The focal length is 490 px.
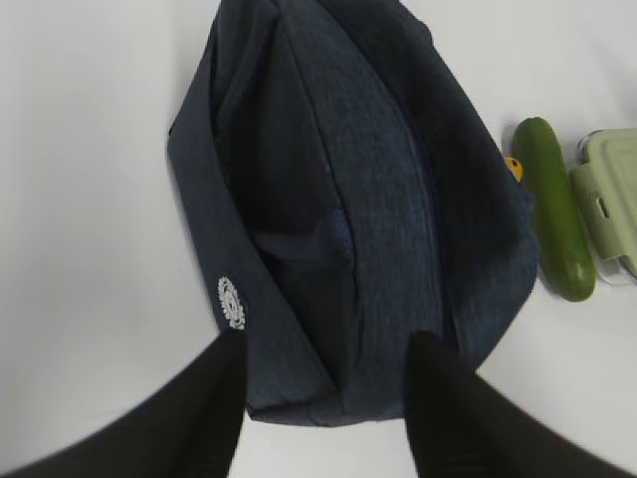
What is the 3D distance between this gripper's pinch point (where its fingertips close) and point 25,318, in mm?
238

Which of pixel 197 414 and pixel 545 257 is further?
pixel 545 257

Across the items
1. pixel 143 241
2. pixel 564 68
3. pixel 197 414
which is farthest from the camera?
pixel 564 68

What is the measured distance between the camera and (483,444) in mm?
73

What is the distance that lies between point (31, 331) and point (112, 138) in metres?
0.138

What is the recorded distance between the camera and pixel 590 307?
0.397m

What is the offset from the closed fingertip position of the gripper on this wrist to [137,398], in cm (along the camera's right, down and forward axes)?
(-10.6, 6.5, 16.2)

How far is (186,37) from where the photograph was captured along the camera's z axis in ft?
1.320

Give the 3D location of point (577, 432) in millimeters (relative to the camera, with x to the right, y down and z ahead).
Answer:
(183, 148, 348)

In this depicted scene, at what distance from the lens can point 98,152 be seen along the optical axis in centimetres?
33.9

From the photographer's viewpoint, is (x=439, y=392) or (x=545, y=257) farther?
(x=545, y=257)

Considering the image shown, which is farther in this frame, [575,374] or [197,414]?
[575,374]

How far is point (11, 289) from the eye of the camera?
0.948 feet

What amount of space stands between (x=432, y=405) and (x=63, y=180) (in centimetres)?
30.2

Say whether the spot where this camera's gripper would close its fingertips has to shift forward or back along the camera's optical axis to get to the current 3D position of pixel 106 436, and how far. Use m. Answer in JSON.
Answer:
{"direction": "back", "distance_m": 0.049}

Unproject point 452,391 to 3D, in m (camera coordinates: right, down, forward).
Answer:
(0.024, 0.030, 0.088)

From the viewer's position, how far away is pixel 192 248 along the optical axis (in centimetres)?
32.9

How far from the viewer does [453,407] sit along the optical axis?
0.086 m

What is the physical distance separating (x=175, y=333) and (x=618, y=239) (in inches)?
13.94

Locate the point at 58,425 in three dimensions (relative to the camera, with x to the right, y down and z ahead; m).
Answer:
(-0.140, 0.110, 0.267)

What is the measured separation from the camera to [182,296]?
31.3 cm

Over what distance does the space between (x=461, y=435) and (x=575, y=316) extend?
14.07 inches

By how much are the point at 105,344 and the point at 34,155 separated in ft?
0.446

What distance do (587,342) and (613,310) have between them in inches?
1.69

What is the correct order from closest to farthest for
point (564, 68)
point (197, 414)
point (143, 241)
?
point (197, 414) < point (143, 241) < point (564, 68)

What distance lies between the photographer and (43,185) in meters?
0.319

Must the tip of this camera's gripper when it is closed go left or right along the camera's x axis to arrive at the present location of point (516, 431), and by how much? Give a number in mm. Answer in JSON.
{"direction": "right", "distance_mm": 28}
